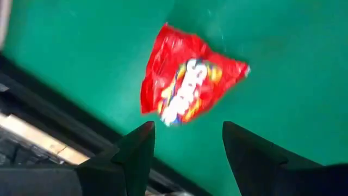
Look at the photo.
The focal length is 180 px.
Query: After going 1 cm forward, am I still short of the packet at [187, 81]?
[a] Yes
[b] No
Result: [a] Yes
